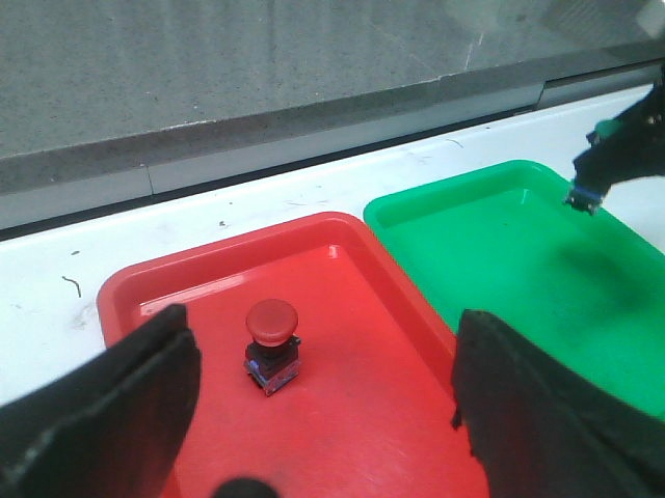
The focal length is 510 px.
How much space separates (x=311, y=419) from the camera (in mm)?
394

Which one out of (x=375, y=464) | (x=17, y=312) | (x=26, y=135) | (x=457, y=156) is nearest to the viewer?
(x=375, y=464)

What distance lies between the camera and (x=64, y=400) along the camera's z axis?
7.0 cm

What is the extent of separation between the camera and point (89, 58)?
62.4cm

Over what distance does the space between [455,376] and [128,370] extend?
6.9cm

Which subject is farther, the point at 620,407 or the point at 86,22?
the point at 86,22

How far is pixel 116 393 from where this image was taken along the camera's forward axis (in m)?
0.07

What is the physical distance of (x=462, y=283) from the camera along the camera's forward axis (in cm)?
51.0

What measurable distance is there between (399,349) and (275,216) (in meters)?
0.21

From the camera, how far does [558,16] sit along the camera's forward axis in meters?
0.84

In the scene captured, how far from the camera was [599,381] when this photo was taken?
0.44m

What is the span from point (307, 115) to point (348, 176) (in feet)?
0.31

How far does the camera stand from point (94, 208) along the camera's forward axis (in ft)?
1.83

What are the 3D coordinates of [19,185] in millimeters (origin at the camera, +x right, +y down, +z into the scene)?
(-300, -39, 491)

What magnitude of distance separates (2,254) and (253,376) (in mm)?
297

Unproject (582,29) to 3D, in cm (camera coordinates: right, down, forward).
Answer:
(38.9, -30.7, 80.3)

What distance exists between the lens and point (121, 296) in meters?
0.45

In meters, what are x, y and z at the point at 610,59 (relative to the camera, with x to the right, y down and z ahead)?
(0.421, -0.253, 0.781)

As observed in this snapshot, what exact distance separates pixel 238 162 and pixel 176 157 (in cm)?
7.8

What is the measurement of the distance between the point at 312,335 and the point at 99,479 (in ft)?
1.26

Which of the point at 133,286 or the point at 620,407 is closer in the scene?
the point at 620,407

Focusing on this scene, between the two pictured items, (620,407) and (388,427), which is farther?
(388,427)

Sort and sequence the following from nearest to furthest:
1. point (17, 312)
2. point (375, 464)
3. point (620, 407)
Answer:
point (620, 407)
point (375, 464)
point (17, 312)
